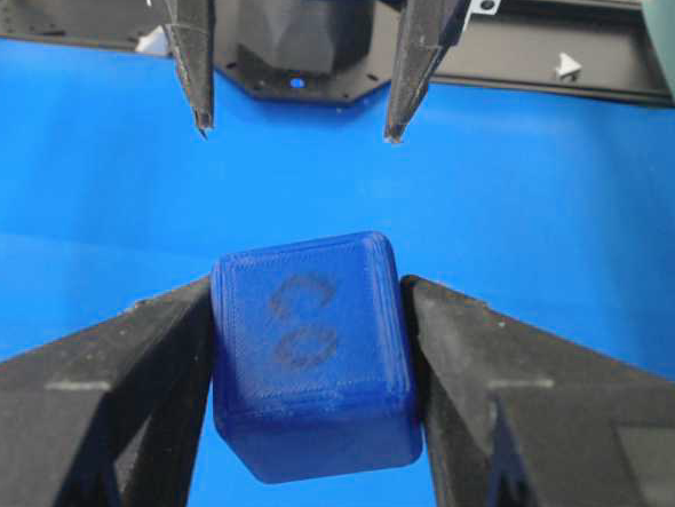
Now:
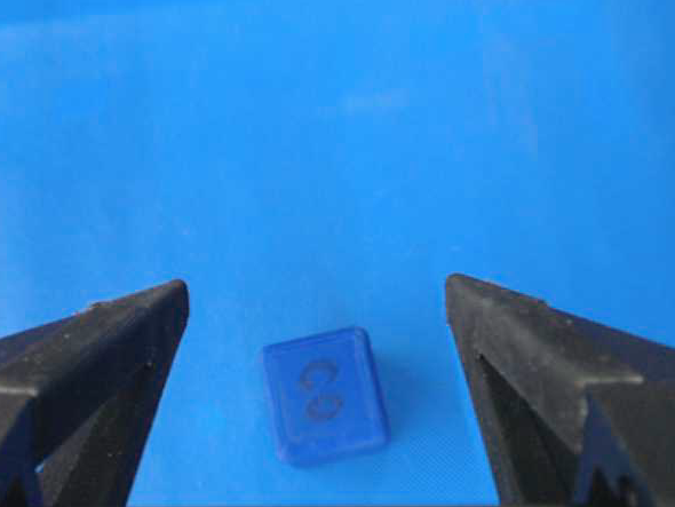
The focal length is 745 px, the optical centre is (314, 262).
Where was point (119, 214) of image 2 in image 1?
hidden
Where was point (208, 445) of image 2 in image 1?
out of view
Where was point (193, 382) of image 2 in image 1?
hidden
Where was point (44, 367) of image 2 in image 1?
on the gripper
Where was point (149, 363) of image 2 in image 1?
on the gripper
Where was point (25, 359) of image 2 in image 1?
on the gripper
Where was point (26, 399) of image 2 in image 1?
on the gripper
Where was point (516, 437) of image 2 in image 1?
on the gripper
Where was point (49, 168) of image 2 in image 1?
hidden
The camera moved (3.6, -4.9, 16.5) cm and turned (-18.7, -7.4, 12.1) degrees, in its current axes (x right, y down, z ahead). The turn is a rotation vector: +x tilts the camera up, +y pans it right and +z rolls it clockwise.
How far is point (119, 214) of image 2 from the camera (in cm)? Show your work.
In image 1: hidden, so can't triangulate
Depth ≈ 33.0 cm
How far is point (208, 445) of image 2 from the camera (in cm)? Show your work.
In image 1: out of view, so can't triangulate
Depth ≈ 29.3 cm
